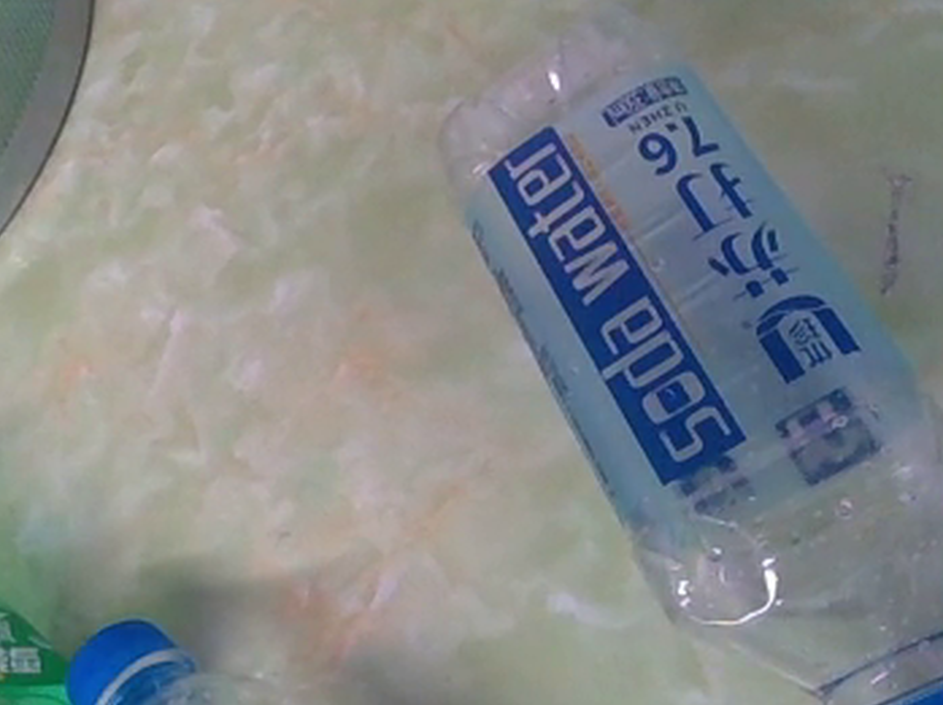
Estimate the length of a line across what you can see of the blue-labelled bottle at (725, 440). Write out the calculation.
True size ≈ 5.4 cm
Edges: (611, 499), (900, 351)
Size in pixels = sqrt((900 - 611)^2 + (499 - 351)^2) = 325 px
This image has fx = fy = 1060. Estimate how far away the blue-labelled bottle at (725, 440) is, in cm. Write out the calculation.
Distance from the camera = focal length * true size / size in pixels = 1060 * 5.4 / 325 = 17.6 cm
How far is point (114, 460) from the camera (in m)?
0.334
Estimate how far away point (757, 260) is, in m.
0.183
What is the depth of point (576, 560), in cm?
24.5
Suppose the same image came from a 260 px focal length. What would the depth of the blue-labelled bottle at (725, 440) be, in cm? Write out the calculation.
Distance from the camera = focal length * true size / size in pixels = 260 * 5.4 / 325 = 4.3 cm
